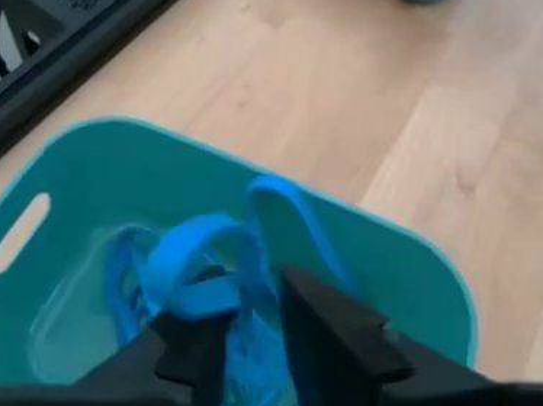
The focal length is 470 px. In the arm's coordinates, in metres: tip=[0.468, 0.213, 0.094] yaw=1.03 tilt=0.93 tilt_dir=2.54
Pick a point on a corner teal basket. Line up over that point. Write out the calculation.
Corner teal basket: at (18, 322)
Where the gripper would land: (219, 386)
Offset right in the picture: about -0.077 m
Offset up in the picture: about 0.018 m
Picture right, in the arm's axes = (cos(yaw), sin(yaw)) = (cos(1.03), sin(1.03)) = (0.515, 0.857)
Picture up, in the arm's axes = (-sin(yaw), cos(yaw)) = (-0.857, 0.515)
Move = offset right * picture right + offset up * picture up = -0.077 * (0.515, 0.857) + 0.018 * (-0.857, 0.515) = (-0.055, -0.057) m
Goal = tip + move = (0.468, 0.213) + (-0.055, -0.057) = (0.413, 0.156) m
Length of the move = sqrt((-0.055)^2 + (-0.057)^2) = 0.079 m
Lined up before the move (within 0.02 m)? 0.079 >= 0.02, so no
